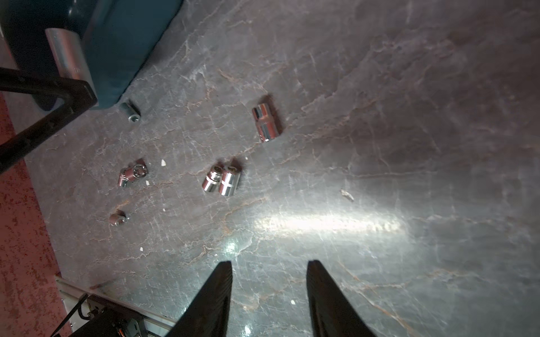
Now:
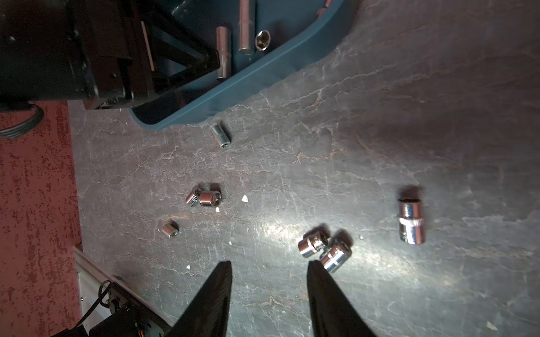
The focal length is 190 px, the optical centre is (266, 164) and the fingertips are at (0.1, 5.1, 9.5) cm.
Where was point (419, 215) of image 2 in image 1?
[265, 113]
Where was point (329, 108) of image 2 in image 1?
[196, 54]
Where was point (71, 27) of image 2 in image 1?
out of view
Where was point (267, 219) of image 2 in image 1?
[182, 174]
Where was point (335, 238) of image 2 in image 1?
[230, 167]
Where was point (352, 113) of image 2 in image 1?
[211, 52]
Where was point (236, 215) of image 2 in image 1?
[161, 181]
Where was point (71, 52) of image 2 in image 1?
out of view
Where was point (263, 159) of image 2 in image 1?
[165, 120]
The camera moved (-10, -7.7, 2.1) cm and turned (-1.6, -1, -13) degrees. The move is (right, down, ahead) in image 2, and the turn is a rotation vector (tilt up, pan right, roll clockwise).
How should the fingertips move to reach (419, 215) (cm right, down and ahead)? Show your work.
In image 1: (265, 113)
Lens distortion: small
Without the rotation = (265, 113) rotated by (1.6, 1, 13) degrees = (280, 109)
Shift in x = 280 - 419 = -139 px
Pixels from centre = 280 - 266 = 14 px
Depth = (focal length * move right - pixels from centre * move ahead) / shift = (190 * (-10) - 14 * 2.1) / (-139) = (-1900 - 29.4) / (-139) = -1929.4 / (-139) = 13.9 cm
Right of the camera ~ 11.3 cm
Down from the camera ~ 3.5 cm
Offset = (right, down, depth) - fingertips = (11.3, 3.5, 13.9) - (0.1, 5.1, 9.5) = (11.2, -1.6, 4.4) cm
Would the fingertips close on that exact spot? no
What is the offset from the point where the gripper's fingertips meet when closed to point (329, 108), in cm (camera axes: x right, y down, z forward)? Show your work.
In image 1: (196, 54)
Lens distortion: small
Without the rotation = (196, 54) rotated by (1.6, 1, 13) degrees = (226, 35)
Shift in x = 226 - 329 = -103 px
Pixels from centre = 226 - 266 = -40 px
Depth = (focal length * move right - pixels from centre * move ahead) / shift = (190 * (-10) - (-40) * 2.1) / (-103) = (-1900 - (-84)) / (-103) = -1816 / (-103) = 17.6 cm
Right of the camera ~ 5.9 cm
Down from the camera ~ -4.9 cm
Offset = (right, down, depth) - fingertips = (5.9, -4.9, 17.6) - (0.1, 5.1, 9.5) = (5.8, -10.0, 8.1) cm
Would the fingertips close on that exact spot? no
